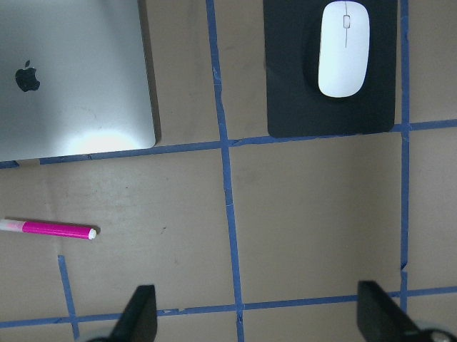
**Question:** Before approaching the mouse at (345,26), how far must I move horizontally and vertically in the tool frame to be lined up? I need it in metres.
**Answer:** right: 0.12 m; up: 0.20 m

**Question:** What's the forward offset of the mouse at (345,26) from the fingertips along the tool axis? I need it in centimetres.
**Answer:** roughly 25 cm

